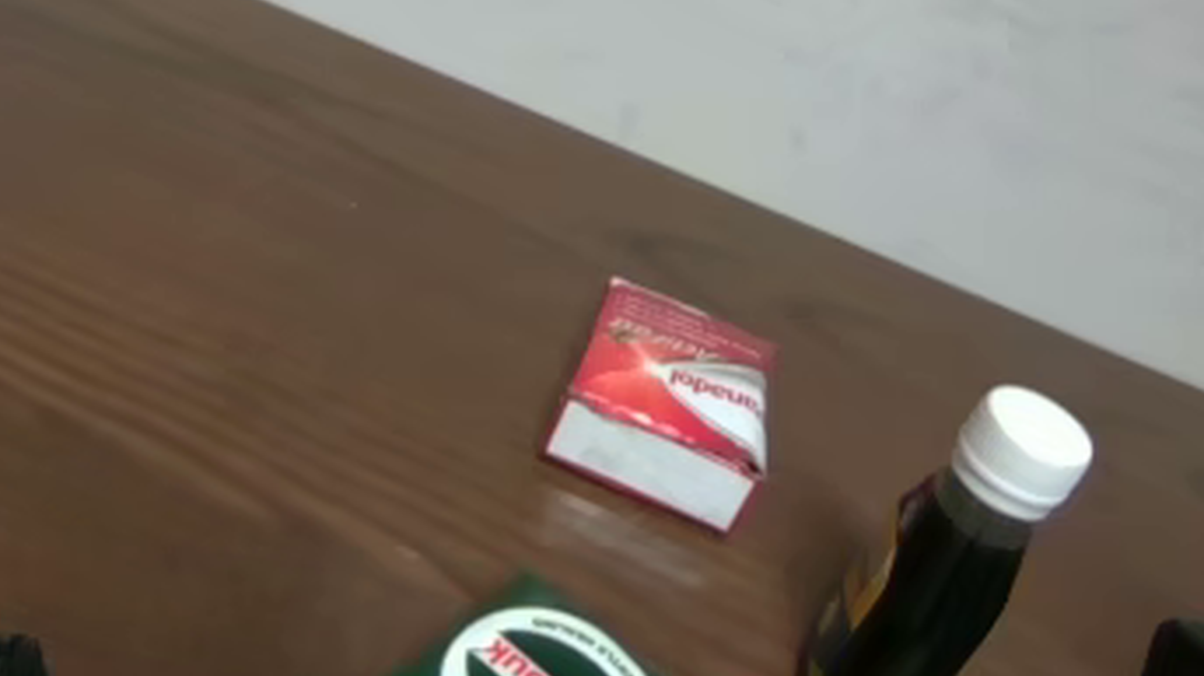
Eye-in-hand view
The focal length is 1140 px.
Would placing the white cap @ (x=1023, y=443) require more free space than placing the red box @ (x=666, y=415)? no
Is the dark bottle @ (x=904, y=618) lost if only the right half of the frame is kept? no
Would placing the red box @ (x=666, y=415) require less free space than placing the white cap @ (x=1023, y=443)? no
